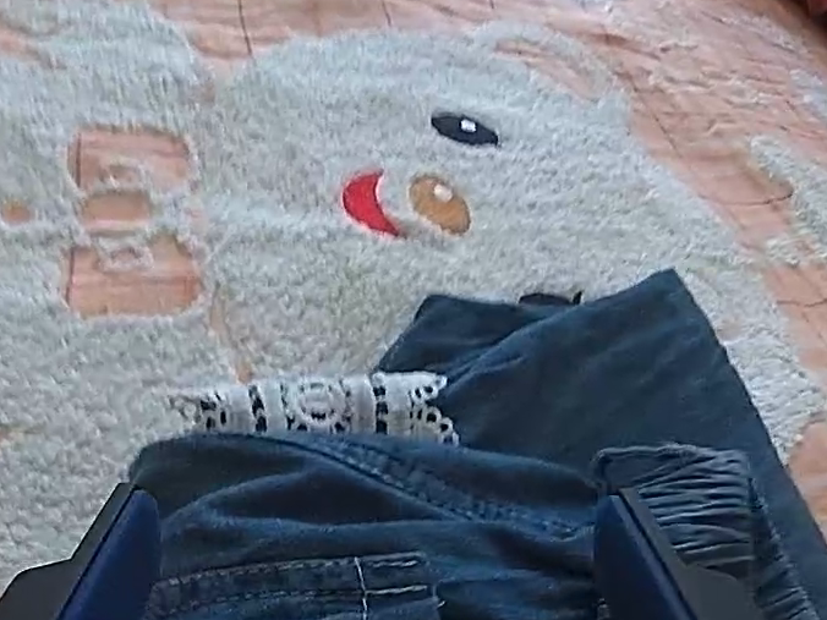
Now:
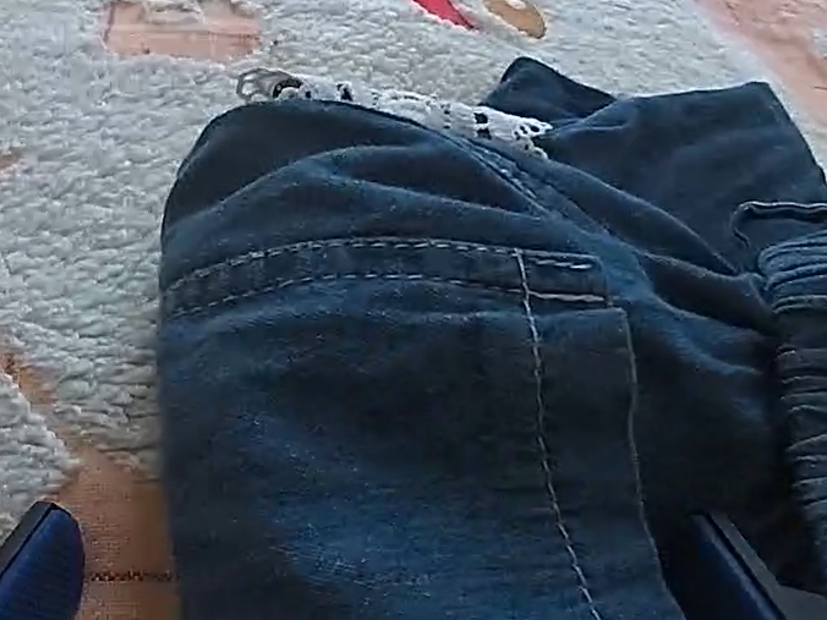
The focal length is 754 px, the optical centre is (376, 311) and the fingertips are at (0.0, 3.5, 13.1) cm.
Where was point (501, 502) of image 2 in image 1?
out of view
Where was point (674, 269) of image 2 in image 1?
[514, 534]
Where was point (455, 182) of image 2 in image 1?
[320, 502]
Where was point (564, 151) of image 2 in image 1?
[458, 402]
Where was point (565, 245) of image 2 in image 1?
[398, 546]
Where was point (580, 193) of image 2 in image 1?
[448, 469]
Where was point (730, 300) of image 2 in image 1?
[559, 558]
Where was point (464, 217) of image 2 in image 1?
[314, 540]
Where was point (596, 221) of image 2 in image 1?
[462, 492]
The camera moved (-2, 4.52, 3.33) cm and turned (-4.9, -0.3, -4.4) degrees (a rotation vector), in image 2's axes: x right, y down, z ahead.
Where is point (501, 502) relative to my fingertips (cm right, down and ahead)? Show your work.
Match in image 1: out of view, so can't triangulate
Depth by eye ≈ 9.4 cm
Right of the camera = (x - centre x) * depth / focal length = (501 - 376) * 9.4 / 754 = 1.6 cm
Down from the camera = (y - centre y) * depth / focal length = (502 - 311) * 9.4 / 754 = 2.4 cm
From the fingertips = (right, down, depth) - fingertips = (1.6, 2.4, 9.4) - (0.0, 3.5, 13.1) = (1.6, -1.1, -3.7) cm
Between the fingers? no
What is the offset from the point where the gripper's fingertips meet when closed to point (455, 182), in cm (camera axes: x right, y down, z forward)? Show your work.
Match in image 1: (320, 502)
Lens distortion: small
Corrected for the turn = (320, 502) rotated by (4.9, 0.3, 4.4) degrees = (313, 430)
Disparity in y = 430 - 182 = 248 px
Pixels from centre = 430 - 311 = 119 px
Depth = (focal length * move down - pixels from centre * move ahead) / disparity = (754 * 4.52 - 119 * 3.33) / 248 = (3408.08 - 396.27) / 248 = 3011.81 / 248 = 12.1 cm
Right of the camera = (x - centre x) * depth / focal length = (455 - 376) * 12.1 / 754 = 1.3 cm
Down from the camera = (y - centre y) * depth / focal length = (182 - 311) * 12.1 / 754 = -2.1 cm
From the fingertips = (right, down, depth) - fingertips = (1.3, -2.1, 12.1) - (0.0, 3.5, 13.1) = (1.3, -5.6, -1.0) cm
Between the fingers? no
